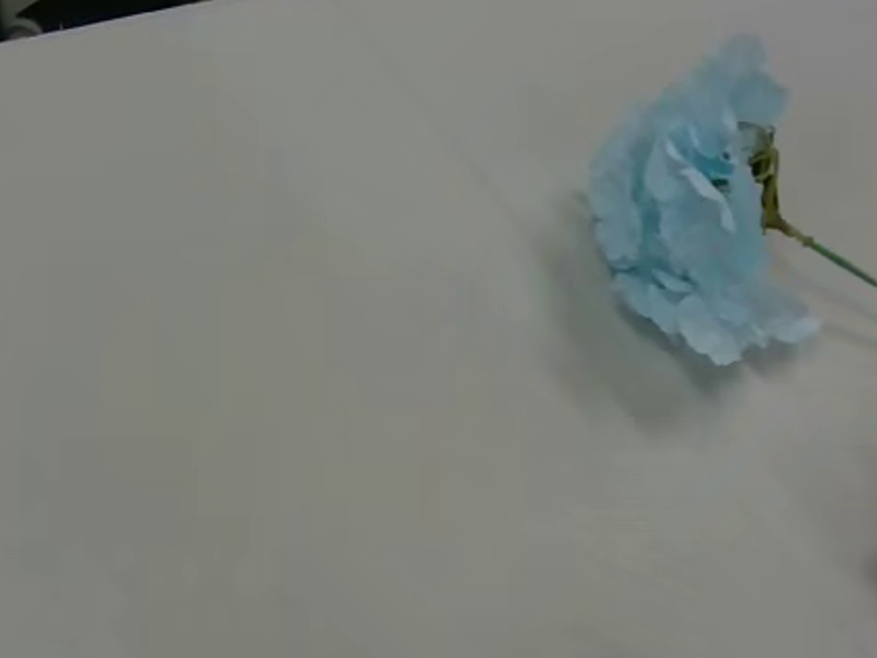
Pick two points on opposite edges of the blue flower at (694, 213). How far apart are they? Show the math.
Actual size ≈ 13.9 cm
Edges: (677, 82), (715, 366)
Size in pixels = √((715 - 677)² + (366 - 82)²) = 287 px
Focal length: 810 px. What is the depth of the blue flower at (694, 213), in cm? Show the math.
Depth = focal length · actual size / size in pixels = 810 · 13.9 / 287 = 39.2 cm
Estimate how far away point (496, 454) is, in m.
0.357
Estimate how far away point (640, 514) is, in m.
0.356
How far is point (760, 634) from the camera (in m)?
0.338
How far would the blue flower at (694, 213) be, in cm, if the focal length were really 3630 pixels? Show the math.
Depth = focal length · actual size / size in pixels = 3630 · 13.9 / 287 = 175.8 cm
